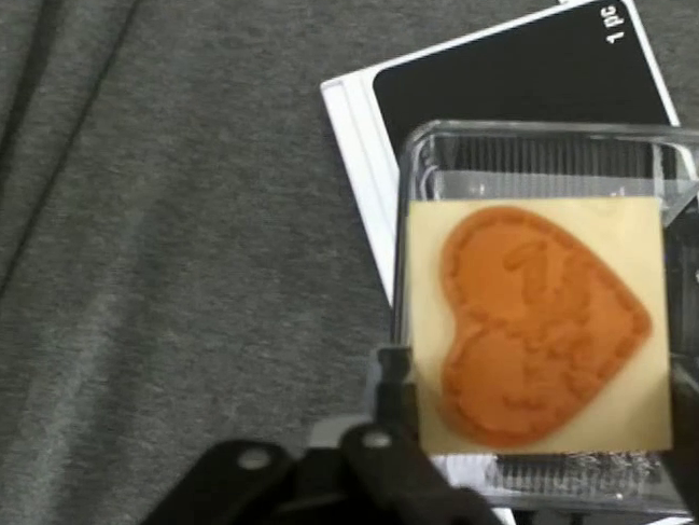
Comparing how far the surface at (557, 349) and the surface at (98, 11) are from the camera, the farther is the surface at (98, 11).
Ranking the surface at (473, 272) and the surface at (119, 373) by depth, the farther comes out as the surface at (119, 373).
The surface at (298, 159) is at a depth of 313mm.
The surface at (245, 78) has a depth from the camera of 321mm.
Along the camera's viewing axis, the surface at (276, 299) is 304mm out.
